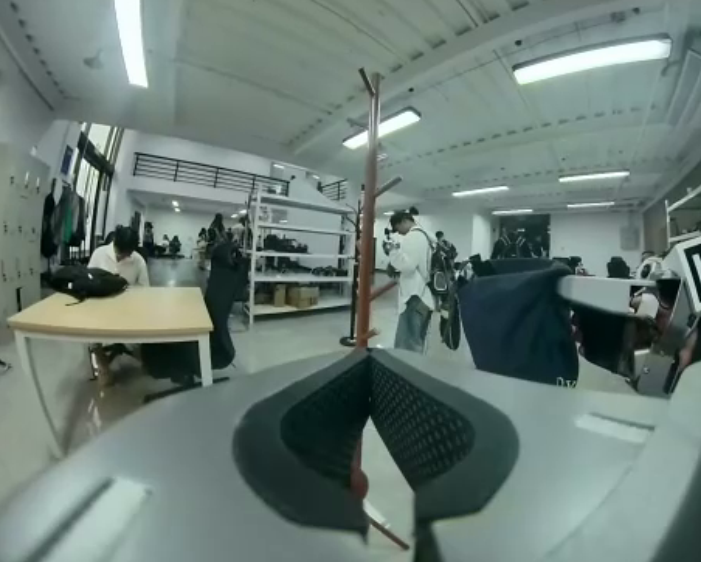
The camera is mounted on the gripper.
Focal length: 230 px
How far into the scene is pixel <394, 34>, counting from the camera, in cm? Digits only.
122.0
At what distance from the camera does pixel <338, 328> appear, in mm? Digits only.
3458
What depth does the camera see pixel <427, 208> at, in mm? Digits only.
5411
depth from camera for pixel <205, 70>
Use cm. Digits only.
162.5
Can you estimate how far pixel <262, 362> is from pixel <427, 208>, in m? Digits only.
4.917
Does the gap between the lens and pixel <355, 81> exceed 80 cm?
Yes
